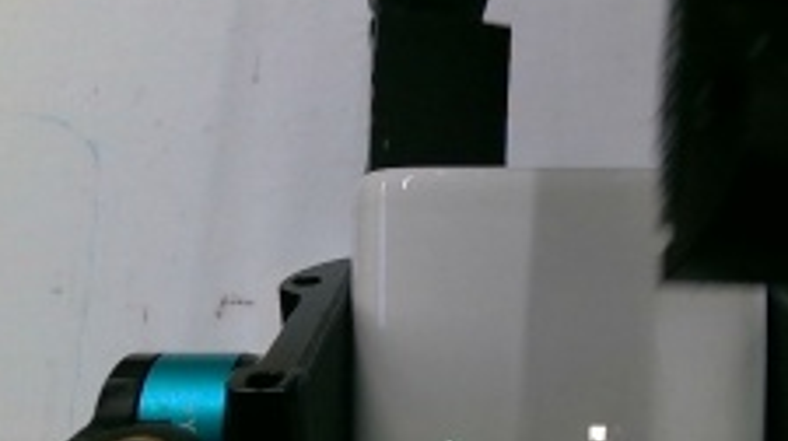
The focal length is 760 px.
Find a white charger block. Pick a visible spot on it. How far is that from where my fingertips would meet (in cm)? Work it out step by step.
Where the fingertips would meet: pixel (548, 321), depth ≈ 11.2 cm
White charger block: pixel (558, 372), depth ≈ 7.6 cm
Forward = object depth - fingertip depth = 7.6 - 11.2 = -3.6 cm
Right of the fingertips ≈ -0.2 cm
Down from the fingertips ≈ 0.4 cm
Straight-line distance = √(forward² + right² + down²) = √((-3.6)² + (-0.2)² + 0.4²) = 3.6 cm
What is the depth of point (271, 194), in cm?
29.1
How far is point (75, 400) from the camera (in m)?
0.281
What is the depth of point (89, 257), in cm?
29.4
